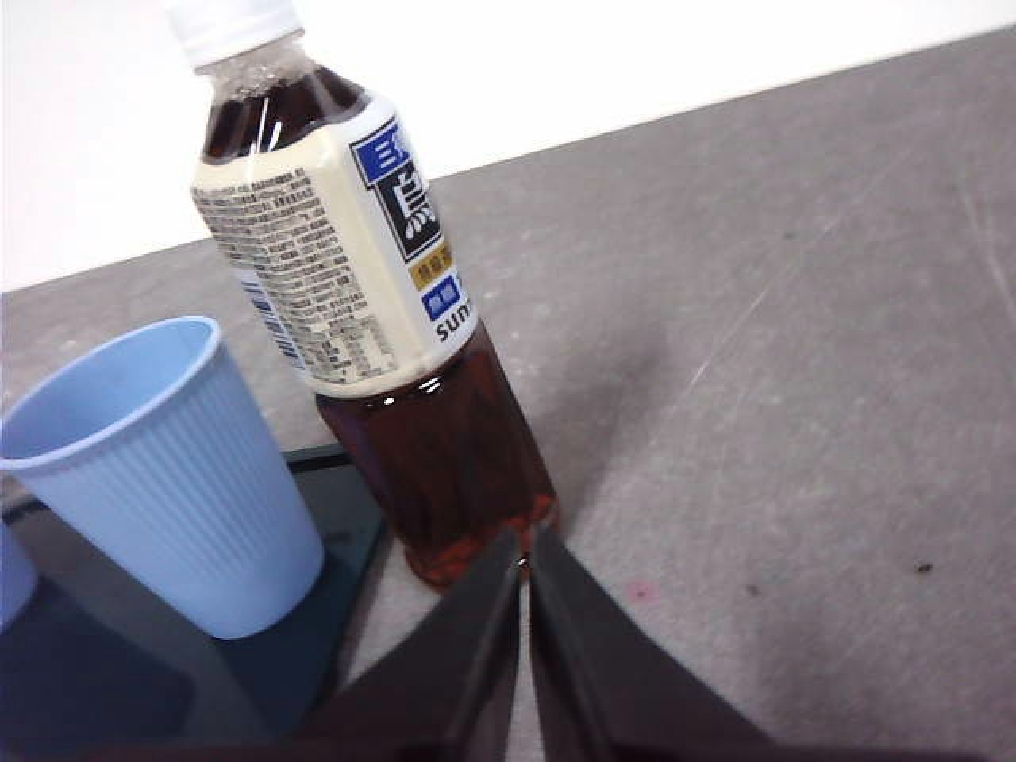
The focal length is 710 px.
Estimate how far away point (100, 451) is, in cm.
21.9
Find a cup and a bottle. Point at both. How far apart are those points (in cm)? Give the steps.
Cup: pixel (146, 445), depth ≈ 22.5 cm
Bottle: pixel (311, 199), depth ≈ 17.5 cm
Difference across the image ≈ 9.3 cm
Depth difference = 22.5 − 17.5 = 5.0 cm
Total distance = √(difference across the image² + depth difference²) = √(9.3² + 5.0²) = 10.6 cm
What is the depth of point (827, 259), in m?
0.380
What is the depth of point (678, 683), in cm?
7.5
